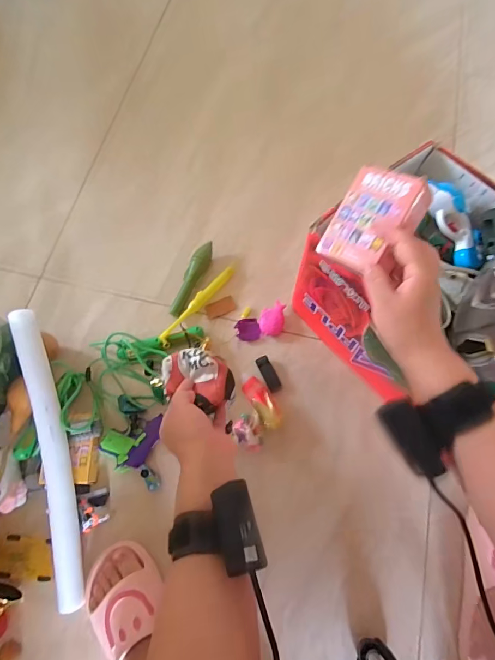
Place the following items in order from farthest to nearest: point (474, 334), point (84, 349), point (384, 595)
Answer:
point (84, 349) → point (384, 595) → point (474, 334)

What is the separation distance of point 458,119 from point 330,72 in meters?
0.352

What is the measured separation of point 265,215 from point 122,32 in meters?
0.748

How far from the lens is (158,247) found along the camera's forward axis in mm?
835

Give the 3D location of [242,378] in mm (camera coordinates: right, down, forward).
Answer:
(-8, 88, 730)

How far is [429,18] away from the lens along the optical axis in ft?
3.664

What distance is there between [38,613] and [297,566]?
0.409m

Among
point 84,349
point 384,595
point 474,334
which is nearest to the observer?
point 474,334

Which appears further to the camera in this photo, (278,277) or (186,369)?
(278,277)

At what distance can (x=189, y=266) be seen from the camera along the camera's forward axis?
2.606ft

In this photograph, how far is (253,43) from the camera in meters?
1.064

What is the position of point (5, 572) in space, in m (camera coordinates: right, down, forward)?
(-0.370, 0.371, 0.614)

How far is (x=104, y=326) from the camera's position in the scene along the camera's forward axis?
2.530ft

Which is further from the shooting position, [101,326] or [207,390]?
[101,326]

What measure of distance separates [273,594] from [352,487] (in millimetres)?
205

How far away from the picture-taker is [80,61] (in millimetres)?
1060

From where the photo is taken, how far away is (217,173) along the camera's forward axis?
0.915 metres

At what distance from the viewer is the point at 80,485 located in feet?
2.096

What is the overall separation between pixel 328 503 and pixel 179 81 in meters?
1.024

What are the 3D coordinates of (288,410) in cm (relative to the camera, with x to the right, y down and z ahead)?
(7.3, 14.5, 72.3)

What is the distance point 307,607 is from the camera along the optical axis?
61.9 centimetres

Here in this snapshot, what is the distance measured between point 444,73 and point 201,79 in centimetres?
63.4
